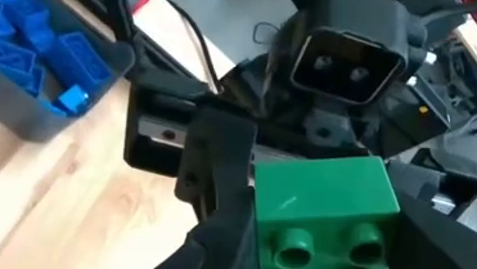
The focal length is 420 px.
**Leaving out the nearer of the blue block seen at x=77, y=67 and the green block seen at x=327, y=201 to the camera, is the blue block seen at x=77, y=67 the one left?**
Yes.

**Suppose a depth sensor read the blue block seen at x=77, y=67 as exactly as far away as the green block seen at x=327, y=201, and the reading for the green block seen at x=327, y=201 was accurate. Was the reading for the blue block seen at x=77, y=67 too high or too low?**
Too low.

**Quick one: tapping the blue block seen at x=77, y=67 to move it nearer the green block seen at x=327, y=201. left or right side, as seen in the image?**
Left.

